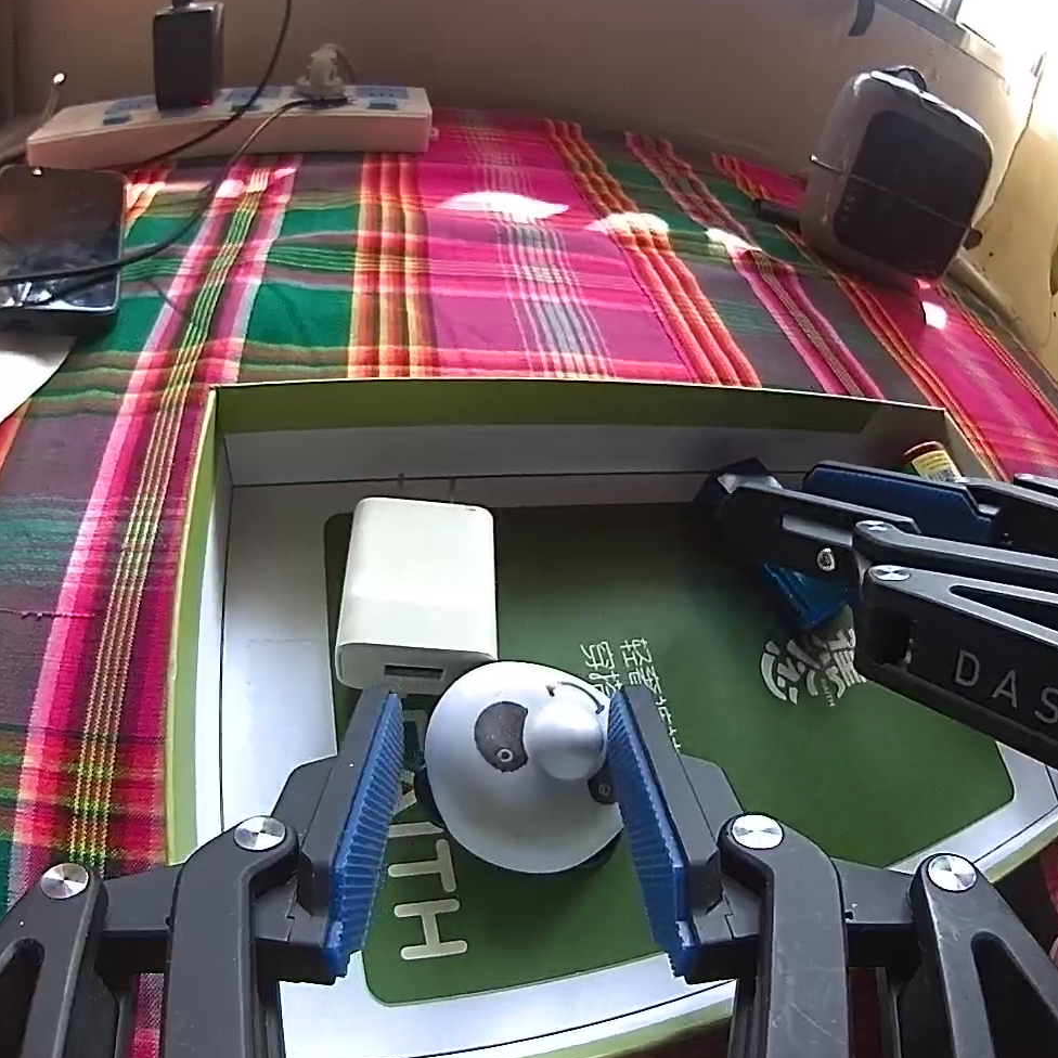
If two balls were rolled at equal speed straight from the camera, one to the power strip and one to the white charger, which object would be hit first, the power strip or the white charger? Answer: the white charger
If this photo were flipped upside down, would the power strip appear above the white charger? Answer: no
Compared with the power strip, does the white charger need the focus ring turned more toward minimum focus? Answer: yes
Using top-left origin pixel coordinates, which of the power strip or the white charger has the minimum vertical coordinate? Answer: the power strip
